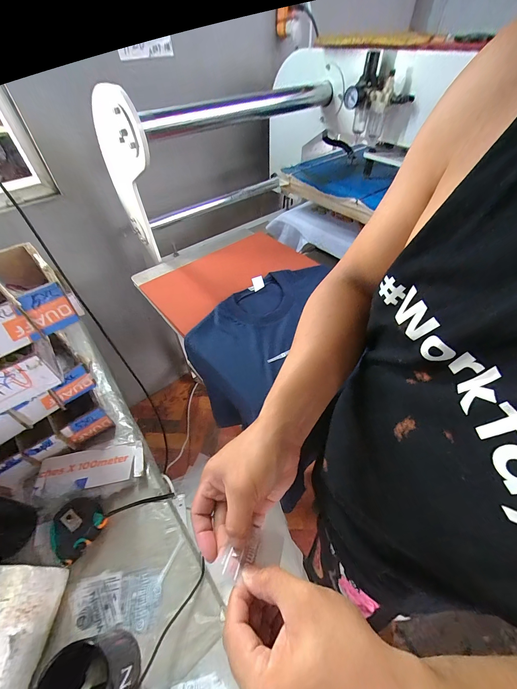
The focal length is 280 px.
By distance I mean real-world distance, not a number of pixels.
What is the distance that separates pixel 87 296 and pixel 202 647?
1.001 metres

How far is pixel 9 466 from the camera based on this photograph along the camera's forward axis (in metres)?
0.476

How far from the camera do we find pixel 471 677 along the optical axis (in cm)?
17.8

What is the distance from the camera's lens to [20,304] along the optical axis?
1.214 ft

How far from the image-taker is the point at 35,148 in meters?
0.688

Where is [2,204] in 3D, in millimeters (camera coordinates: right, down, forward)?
(-649, -355, 698)

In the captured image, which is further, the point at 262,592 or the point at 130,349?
the point at 130,349

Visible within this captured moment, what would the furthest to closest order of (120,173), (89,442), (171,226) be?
1. (171,226)
2. (120,173)
3. (89,442)

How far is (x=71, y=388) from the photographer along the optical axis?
1.693ft

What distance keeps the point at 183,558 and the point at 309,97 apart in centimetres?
107.6

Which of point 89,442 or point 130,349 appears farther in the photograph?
point 130,349

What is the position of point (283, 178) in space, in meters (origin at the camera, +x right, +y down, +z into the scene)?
(0.078, -0.513, 0.851)

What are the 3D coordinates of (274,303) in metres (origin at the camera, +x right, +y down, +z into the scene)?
(0.036, -0.093, 0.621)

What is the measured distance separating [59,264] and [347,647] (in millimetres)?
1016

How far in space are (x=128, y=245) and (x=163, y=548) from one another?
0.886 metres

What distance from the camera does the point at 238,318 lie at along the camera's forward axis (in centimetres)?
59.4

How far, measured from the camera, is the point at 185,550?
1.440ft

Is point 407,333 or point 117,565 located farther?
point 117,565

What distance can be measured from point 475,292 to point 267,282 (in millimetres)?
518

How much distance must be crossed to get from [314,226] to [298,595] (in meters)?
0.944

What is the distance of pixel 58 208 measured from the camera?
785mm

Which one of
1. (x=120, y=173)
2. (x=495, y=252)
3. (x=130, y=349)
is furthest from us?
(x=130, y=349)

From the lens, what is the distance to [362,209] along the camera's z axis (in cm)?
72.1
